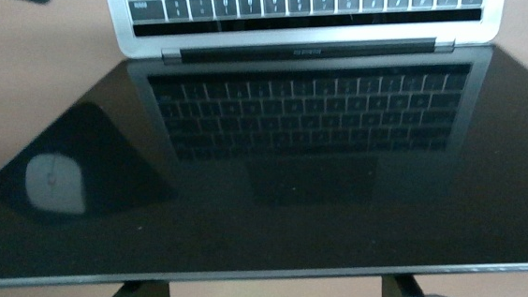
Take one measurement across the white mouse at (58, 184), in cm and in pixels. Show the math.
True span ≈ 2.8 cm
Edge pixels: (25, 184), (82, 184)
Span in the image = 82 - 25 = 57 px
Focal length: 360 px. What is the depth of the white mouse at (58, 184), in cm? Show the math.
Distance from the camera = focal length · true span / span in the image = 360 · 2.8 / 57 = 17.7 cm
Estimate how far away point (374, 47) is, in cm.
29.2
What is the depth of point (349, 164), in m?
0.171
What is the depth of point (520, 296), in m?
0.412
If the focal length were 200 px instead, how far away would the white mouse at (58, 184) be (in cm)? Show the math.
Distance from the camera = focal length · true span / span in the image = 200 · 2.8 / 57 = 9.8 cm
